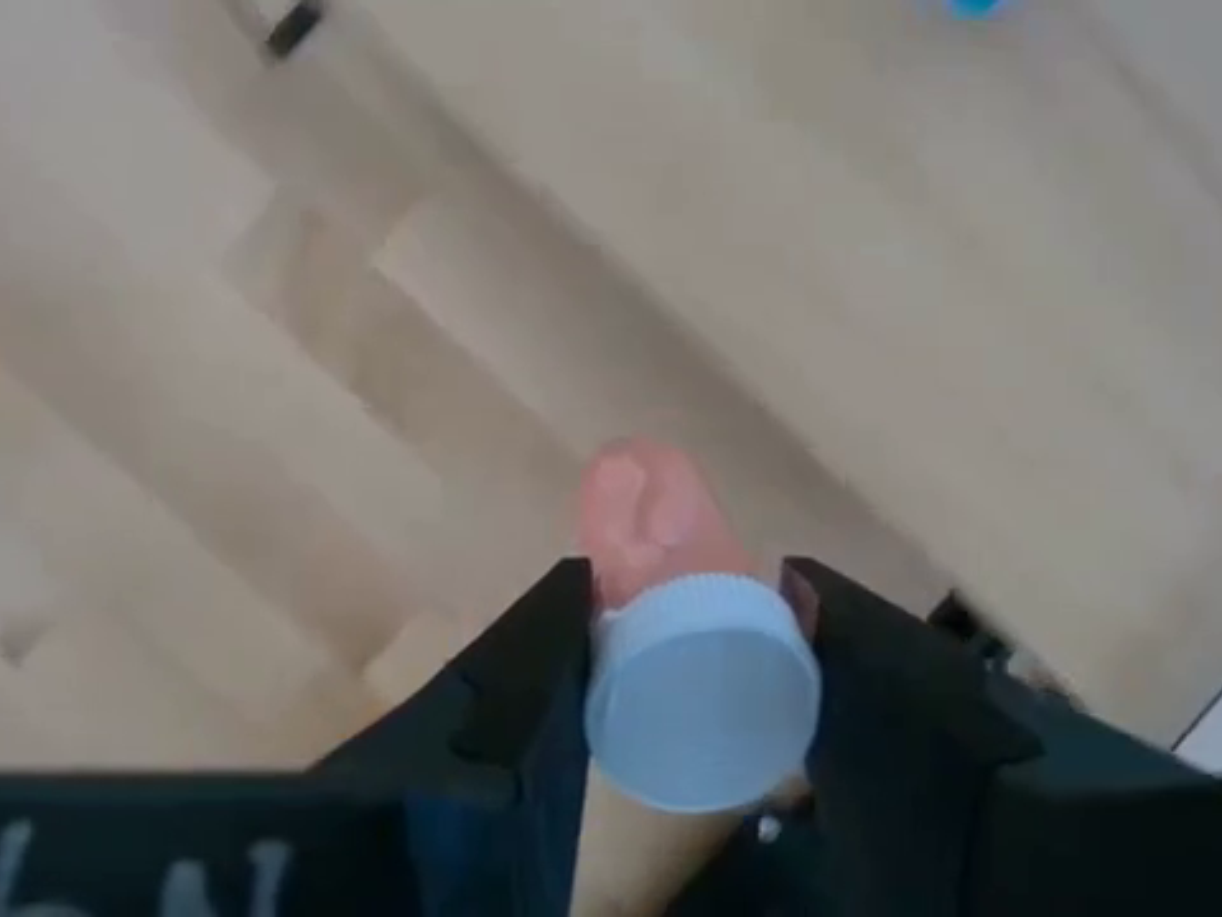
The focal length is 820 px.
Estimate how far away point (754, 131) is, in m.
0.23
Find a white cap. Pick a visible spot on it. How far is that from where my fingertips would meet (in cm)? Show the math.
Where the fingertips would meet: pixel (681, 594), depth ≈ 10.9 cm
White cap: pixel (706, 683), depth ≈ 8.4 cm
Forward = object depth - fingertip depth = 8.4 - 10.9 = -2.5 cm
Right of the fingertips ≈ 0.0 cm
Down from the fingertips ≈ 0.5 cm
Total distance = √(forward² + right² + down²) = √((-2.5)² + 0.0² + 0.5²) = 2.5 cm
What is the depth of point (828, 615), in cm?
8.4
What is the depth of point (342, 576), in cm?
36.6
